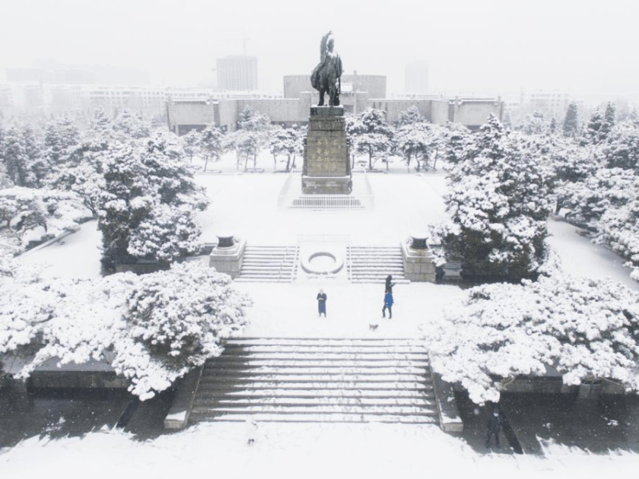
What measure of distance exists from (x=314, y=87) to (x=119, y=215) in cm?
1140

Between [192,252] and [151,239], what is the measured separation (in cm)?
163

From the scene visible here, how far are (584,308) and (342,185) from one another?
14.8 meters

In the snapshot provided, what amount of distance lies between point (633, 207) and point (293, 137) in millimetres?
26583

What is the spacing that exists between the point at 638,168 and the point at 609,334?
51.8ft

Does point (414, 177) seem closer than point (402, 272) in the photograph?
No

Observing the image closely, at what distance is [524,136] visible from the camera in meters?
21.5

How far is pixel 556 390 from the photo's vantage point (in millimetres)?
12155

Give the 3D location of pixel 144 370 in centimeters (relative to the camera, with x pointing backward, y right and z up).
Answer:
(-1104, -405, -305)

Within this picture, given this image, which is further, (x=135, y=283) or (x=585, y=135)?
(x=585, y=135)

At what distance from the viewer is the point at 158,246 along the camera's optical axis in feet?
58.5

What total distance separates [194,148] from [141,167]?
24321mm

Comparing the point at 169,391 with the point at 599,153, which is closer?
the point at 169,391

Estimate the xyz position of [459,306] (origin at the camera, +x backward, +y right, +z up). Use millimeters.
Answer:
(-12767, 3844, -1822)

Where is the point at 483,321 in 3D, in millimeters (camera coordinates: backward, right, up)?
(-11546, 4068, -2028)

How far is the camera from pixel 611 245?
17876 millimetres

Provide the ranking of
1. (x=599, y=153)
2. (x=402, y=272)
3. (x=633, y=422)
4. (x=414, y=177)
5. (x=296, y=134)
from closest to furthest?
(x=633, y=422), (x=402, y=272), (x=599, y=153), (x=414, y=177), (x=296, y=134)

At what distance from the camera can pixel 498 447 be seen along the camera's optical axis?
1032cm

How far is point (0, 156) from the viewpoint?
108ft

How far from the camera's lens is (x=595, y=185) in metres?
21.6

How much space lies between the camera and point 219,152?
41119 mm

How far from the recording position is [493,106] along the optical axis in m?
58.0

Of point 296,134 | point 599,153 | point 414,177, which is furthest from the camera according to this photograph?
point 296,134
